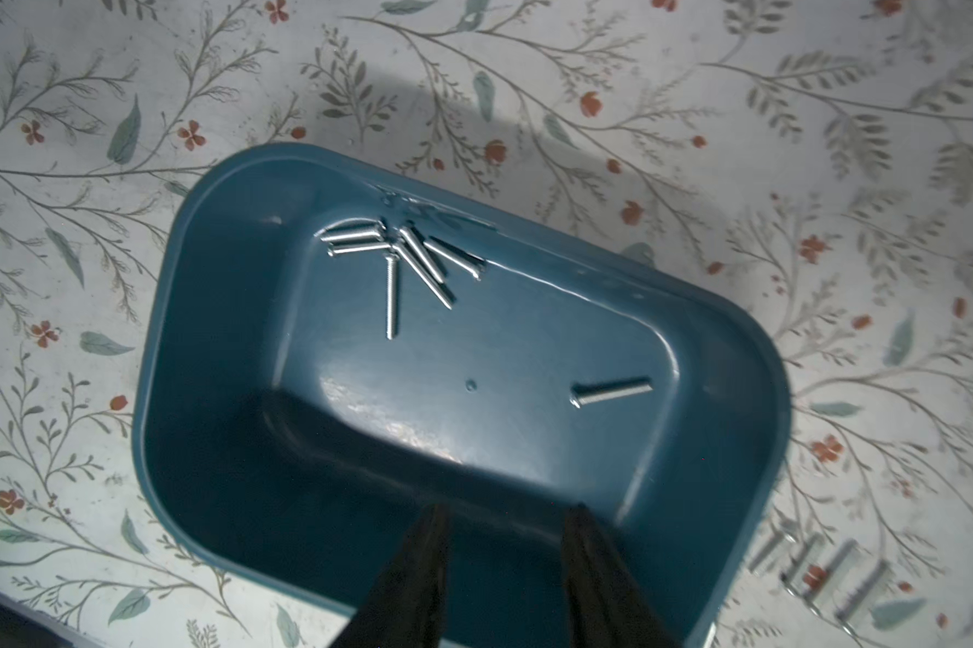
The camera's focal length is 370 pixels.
Along the tool's pointing axis, how far past the tip is the storage box near [734, 424]? Measure in cm. Just the number.
6.8
What lateral offset separates the storage box near [734, 424] from the gripper's fingertips? Measure in cm.
10.2 to the right
